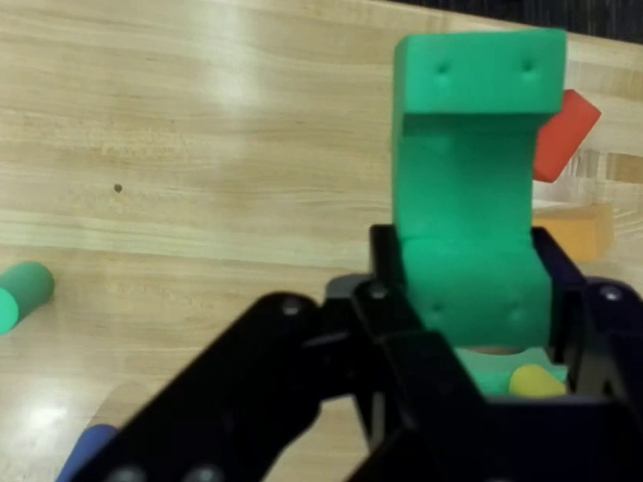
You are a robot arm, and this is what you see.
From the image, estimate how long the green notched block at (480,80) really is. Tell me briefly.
Around 7.8 cm long.
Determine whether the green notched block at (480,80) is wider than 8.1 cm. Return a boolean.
false
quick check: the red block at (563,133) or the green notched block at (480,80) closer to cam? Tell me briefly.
Looks like the green notched block.
